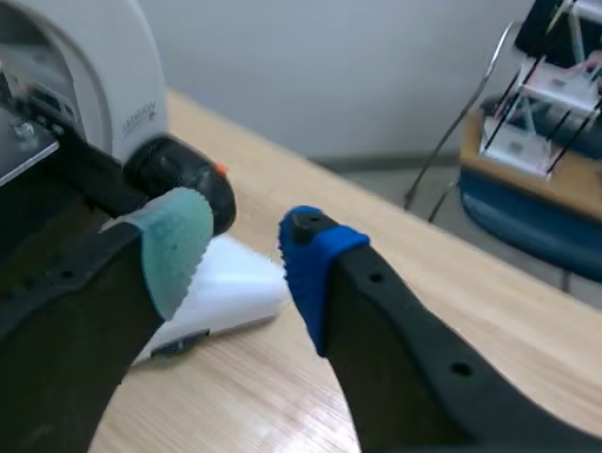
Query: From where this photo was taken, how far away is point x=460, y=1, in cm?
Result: 119.1 cm.
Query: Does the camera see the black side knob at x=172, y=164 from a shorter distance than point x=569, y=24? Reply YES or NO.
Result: YES.
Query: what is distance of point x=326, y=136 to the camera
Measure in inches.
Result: 56.9 in.
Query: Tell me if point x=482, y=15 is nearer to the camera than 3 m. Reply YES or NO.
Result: YES.
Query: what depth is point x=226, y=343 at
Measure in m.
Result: 0.355 m.
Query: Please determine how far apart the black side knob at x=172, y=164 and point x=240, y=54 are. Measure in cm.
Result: 95.4 cm.
